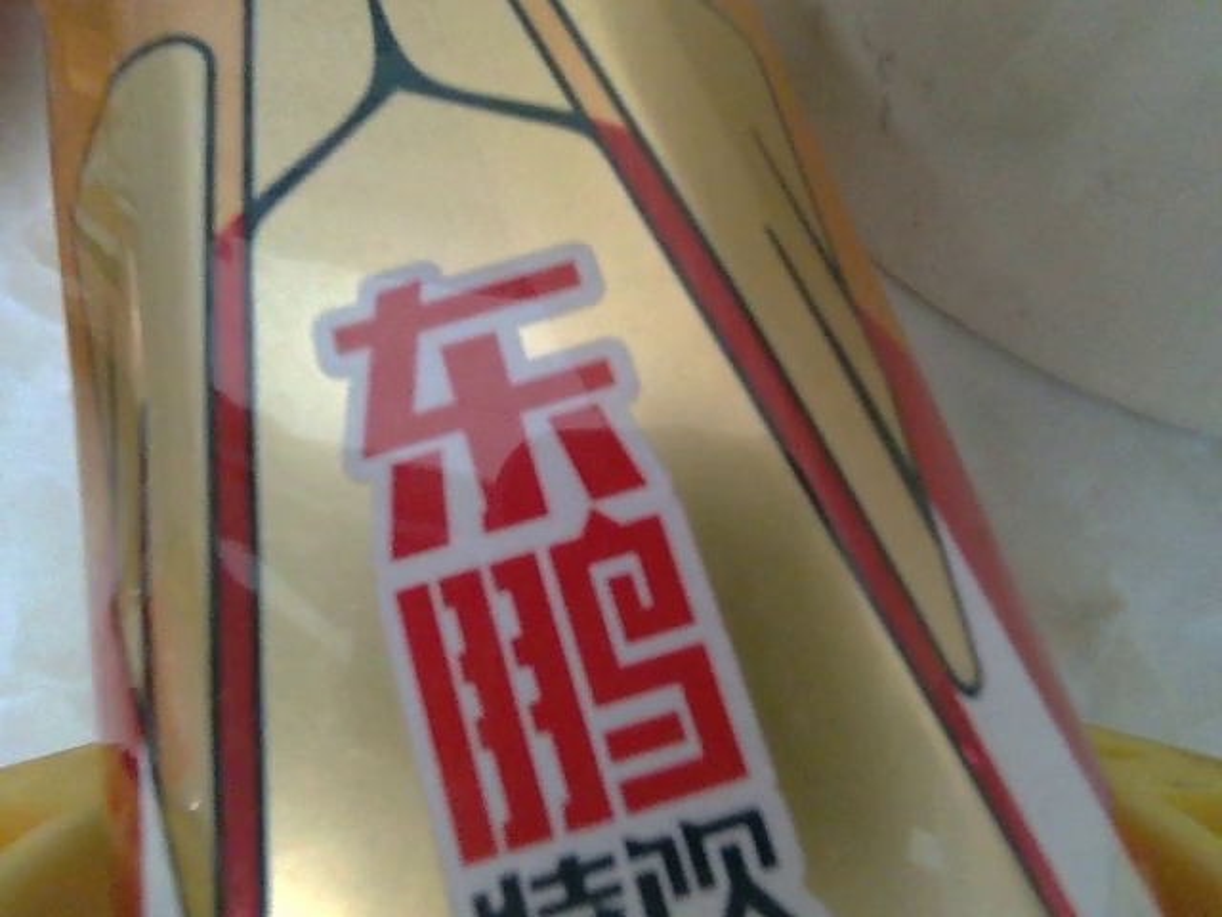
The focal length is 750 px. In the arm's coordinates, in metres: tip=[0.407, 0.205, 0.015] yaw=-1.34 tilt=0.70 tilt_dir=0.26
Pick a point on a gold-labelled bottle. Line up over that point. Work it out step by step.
Gold-labelled bottle: at (573, 478)
Spot straight below the gripper: (616, 750)
Gap right in the picture: about -0.001 m
Gap up in the picture: about 0.020 m
Picture right, in the arm's axes = (cos(yaw), sin(yaw)) = (cos(-1.34), sin(-1.34)) = (0.229, -0.973)
Picture up, in the arm's axes = (-sin(yaw), cos(yaw)) = (0.973, 0.229)
Move = gap right * picture right + gap up * picture up = -0.001 * (0.229, -0.973) + 0.020 * (0.973, 0.229) = (0.019, 0.006) m
Target = tip + move = (0.407, 0.205) + (0.019, 0.006) = (0.426, 0.211) m
Length of the move = sqrt(0.019^2 + 0.006^2) = 0.01992 m
Lined up to begin with (within 0.02 m)? 0.01992 < 0.02, so yes
